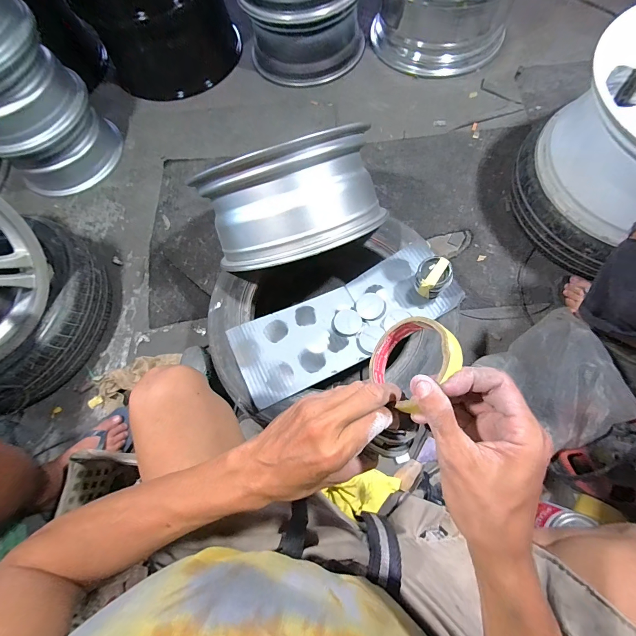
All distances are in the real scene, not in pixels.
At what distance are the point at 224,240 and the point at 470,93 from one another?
981 mm

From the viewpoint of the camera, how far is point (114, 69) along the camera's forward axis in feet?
4.242

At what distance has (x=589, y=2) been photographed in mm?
1190

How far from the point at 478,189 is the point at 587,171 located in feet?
0.937

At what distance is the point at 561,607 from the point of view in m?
0.346

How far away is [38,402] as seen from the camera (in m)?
0.852

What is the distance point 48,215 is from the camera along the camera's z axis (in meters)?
1.090

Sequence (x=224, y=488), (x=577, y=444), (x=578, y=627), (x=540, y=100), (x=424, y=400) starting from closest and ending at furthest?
(x=424, y=400), (x=224, y=488), (x=578, y=627), (x=577, y=444), (x=540, y=100)

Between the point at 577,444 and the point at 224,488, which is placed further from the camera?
the point at 577,444

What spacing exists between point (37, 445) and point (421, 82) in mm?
1583

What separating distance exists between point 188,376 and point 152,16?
132.4 cm

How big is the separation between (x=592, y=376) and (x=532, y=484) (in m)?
0.567

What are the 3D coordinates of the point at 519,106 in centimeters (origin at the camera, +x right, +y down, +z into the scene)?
(63.1, -66.3, 102.5)

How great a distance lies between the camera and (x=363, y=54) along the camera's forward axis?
3.889 ft

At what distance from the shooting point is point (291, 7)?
3.388 ft

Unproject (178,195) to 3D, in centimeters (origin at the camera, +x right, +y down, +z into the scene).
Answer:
(-45.5, -39.9, 106.7)

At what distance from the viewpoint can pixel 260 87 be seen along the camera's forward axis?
1.190m

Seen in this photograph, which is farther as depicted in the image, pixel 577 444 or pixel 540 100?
pixel 540 100

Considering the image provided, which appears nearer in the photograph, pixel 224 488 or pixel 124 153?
pixel 224 488

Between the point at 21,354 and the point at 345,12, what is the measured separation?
1358 mm

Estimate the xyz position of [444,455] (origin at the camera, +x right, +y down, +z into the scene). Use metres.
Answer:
(0.091, 0.099, 0.236)

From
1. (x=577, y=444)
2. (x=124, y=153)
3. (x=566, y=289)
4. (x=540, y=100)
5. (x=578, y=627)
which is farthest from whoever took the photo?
(x=124, y=153)

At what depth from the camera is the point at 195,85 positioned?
1.287m
